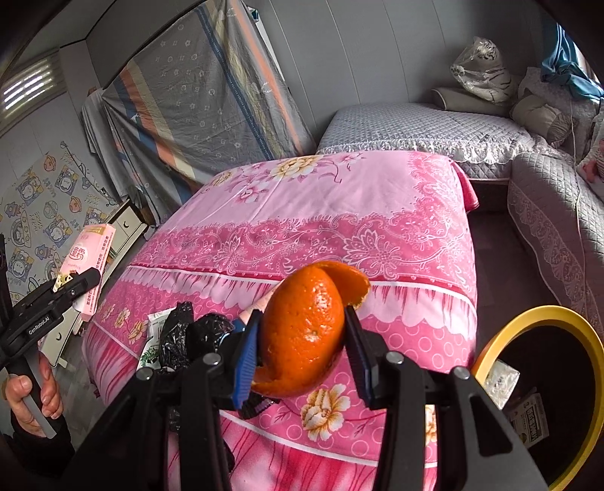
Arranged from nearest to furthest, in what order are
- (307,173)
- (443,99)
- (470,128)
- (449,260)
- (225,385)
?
1. (225,385)
2. (449,260)
3. (307,173)
4. (470,128)
5. (443,99)

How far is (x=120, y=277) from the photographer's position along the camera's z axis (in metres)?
0.481

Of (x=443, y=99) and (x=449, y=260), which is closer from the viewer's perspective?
(x=449, y=260)

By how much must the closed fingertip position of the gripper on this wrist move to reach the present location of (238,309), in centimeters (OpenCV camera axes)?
(-8.5, 3.3, 16.7)

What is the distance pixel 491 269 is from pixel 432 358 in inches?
35.74

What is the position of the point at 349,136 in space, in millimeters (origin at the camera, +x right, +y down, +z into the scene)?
(222, -563, 964)

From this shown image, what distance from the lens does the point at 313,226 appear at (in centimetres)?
36.7

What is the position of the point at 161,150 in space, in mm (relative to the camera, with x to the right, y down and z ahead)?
(-1161, -883, 1507)

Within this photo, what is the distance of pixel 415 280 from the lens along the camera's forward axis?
0.234 m

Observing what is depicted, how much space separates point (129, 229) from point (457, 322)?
9.091 ft

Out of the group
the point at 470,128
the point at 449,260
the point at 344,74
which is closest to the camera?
the point at 449,260

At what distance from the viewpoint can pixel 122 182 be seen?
1.851 metres

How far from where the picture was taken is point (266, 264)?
0.343 meters

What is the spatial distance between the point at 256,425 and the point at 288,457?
0.149 feet

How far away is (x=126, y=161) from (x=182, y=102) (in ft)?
3.048

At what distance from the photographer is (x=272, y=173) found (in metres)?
0.566

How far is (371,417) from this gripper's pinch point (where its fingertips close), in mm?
114

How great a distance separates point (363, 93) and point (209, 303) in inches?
72.67

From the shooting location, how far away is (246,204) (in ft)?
1.628

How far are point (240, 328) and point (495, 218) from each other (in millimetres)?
1302

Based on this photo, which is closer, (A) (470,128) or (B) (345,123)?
(A) (470,128)

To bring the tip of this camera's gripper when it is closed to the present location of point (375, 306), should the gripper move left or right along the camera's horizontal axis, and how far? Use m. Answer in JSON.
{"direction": "right", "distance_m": 0.075}

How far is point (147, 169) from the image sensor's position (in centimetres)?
166.4

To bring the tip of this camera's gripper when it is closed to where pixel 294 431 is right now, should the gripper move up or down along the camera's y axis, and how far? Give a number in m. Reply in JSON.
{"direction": "down", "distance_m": 0.117}

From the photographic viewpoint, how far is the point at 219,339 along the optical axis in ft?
0.697

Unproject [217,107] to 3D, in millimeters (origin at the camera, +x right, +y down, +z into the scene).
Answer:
(-556, -992, 1226)

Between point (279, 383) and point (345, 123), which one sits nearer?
point (279, 383)
